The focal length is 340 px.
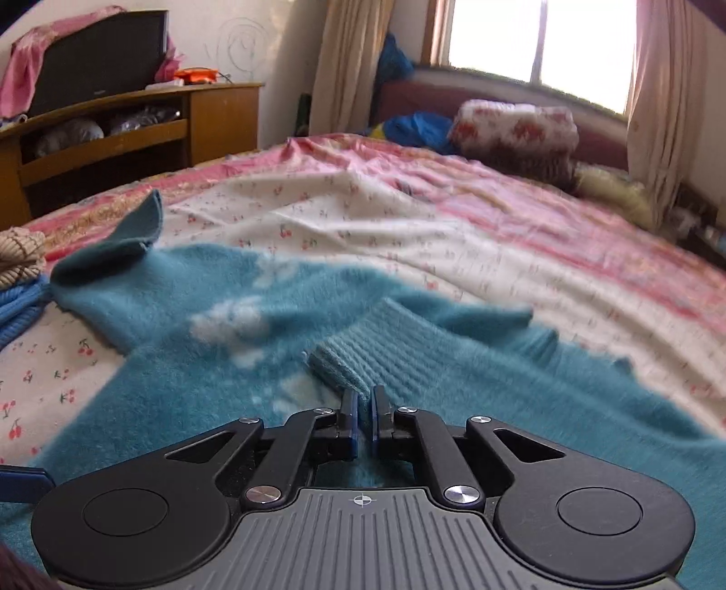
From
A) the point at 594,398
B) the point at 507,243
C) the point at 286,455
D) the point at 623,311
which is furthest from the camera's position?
the point at 507,243

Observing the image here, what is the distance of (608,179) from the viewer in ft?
3.714

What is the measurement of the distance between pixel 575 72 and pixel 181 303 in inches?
97.27

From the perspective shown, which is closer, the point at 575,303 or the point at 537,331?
the point at 537,331

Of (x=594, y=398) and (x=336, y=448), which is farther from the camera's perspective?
(x=594, y=398)

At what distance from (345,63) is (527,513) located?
2365mm

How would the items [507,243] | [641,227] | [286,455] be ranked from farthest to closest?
1. [641,227]
2. [507,243]
3. [286,455]

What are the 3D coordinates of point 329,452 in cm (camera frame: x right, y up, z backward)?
(-1.0, -4.0, -9.0)

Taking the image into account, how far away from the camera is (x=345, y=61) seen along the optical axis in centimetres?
173.9

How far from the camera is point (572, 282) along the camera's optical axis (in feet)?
1.153

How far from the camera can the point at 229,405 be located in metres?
0.153

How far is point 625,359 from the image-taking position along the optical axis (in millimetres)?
229

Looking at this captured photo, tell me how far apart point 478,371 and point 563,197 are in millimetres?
857

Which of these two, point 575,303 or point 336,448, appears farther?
point 575,303

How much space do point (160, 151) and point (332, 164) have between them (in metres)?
0.750

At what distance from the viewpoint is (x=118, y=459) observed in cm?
11.3

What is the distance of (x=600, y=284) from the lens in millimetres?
375

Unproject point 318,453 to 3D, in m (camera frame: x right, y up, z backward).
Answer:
(-0.013, -0.039, -0.089)

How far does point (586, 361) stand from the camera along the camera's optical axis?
0.742 ft

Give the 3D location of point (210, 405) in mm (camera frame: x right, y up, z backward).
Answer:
(-75, -45, -149)

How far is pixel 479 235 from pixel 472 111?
1294 mm

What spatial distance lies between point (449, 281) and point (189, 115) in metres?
1.175

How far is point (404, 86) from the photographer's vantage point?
1.819 m
